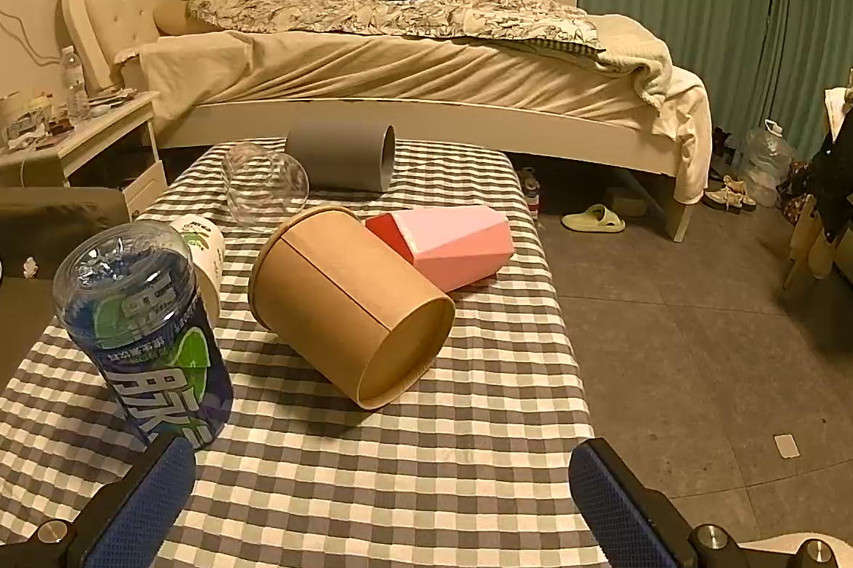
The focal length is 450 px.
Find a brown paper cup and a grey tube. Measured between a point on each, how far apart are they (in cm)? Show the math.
Brown paper cup: pixel (329, 287), depth: about 21.8 cm
Grey tube: pixel (341, 155), depth: about 41.1 cm
Difference in the image plane: about 13.6 cm
Depth difference = 41.1 - 21.8 = 19.3 cm
Straight-line distance = sqrt(difference in the image plane^2 + depth difference^2) = sqrt(13.6^2 + 19.3^2) = 23.6 cm
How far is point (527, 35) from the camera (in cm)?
104.2
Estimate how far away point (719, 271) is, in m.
1.269
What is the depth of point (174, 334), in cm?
18.2
